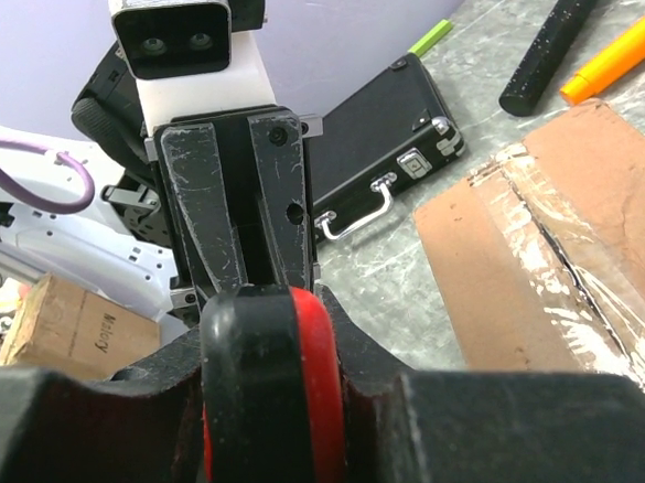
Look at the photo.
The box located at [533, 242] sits 21.6 cm from the gripper's fingertips.
